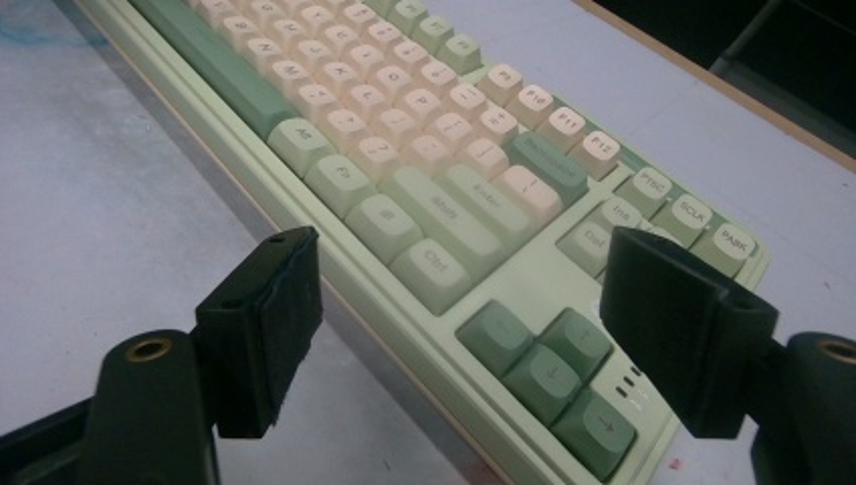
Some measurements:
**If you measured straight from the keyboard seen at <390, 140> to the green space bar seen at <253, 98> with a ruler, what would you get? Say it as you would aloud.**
two inches

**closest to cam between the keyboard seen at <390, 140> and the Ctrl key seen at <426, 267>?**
the Ctrl key

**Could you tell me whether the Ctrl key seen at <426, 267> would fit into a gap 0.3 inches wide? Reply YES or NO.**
NO

